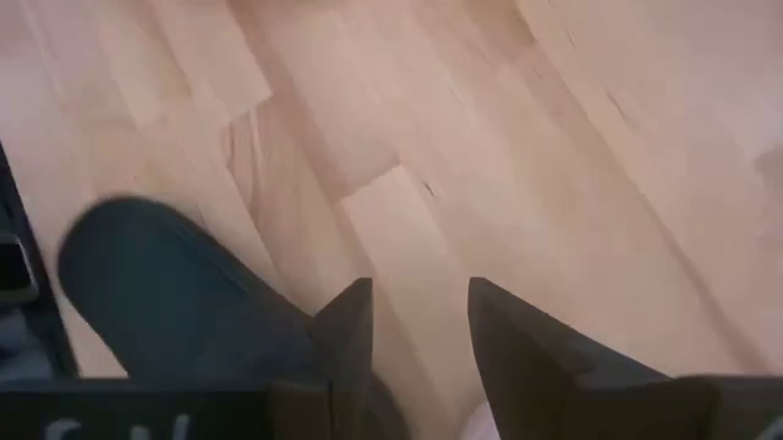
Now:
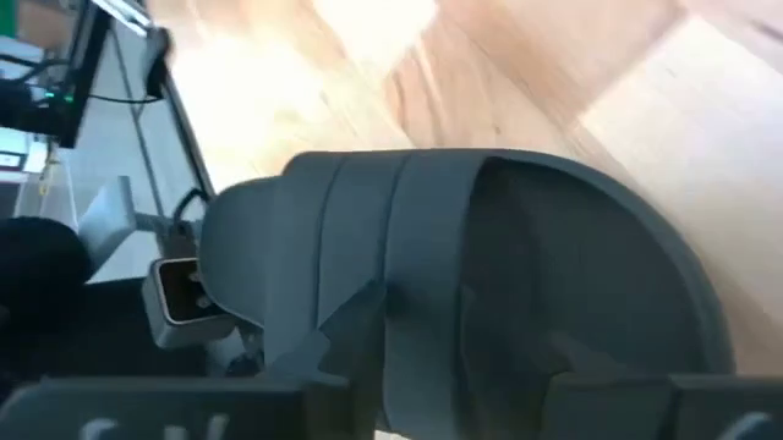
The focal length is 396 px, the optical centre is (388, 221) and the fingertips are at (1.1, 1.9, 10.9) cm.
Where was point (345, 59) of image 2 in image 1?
[190, 98]
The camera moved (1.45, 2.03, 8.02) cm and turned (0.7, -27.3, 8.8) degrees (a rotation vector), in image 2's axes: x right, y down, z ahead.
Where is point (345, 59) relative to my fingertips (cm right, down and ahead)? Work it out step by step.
Match in image 1: (190, 98)
Lens distortion: small
With the camera's turn undone = (190, 98) rotated by (-0.7, 27.3, -8.8) degrees = (379, 131)
Disparity in y = 131 − 59 = 72 px
Pixels from centre = 131 − 221 = -90 px
Depth = (focal length × move down − pixels from centre × move ahead) / disparity = (396 × 2.03 − (-90) × 8.02) / 72 = (803.88 − (-721.8)) / 72 = 1525.68 / 72 = 21.2 cm
Right of the camera = (x − centre x) × depth / focal length = (345 − 388) × 21.2 / 396 = -2.3 cm
Down from the camera = (y − centre y) × depth / focal length = (59 − 221) × 21.2 / 396 = -8.7 cm
From the fingertips = (right, down, depth) − fingertips = (-2.3, -8.7, 21.2) − (1.1, 1.9, 10.9) = (-3.4, -10.6, 10.3) cm
Between the fingers? no
